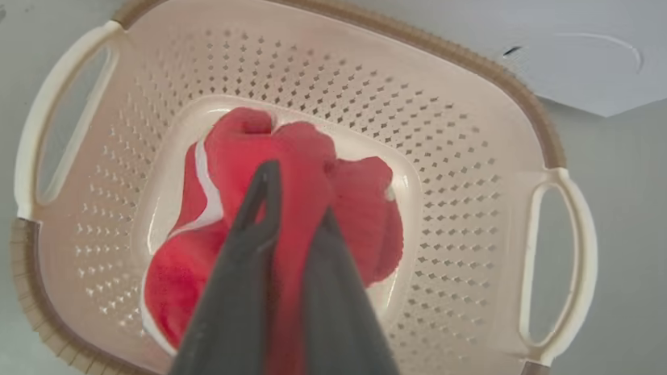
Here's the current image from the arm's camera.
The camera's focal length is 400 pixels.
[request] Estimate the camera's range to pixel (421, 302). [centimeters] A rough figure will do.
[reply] about 36 cm
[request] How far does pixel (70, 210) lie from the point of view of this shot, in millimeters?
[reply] about 230 mm
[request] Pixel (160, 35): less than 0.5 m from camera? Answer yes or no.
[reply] yes
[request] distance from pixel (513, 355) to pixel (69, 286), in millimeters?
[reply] about 261 mm
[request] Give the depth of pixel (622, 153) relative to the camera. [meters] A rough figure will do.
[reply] about 0.48 m
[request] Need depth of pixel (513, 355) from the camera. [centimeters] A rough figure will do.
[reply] about 25 cm
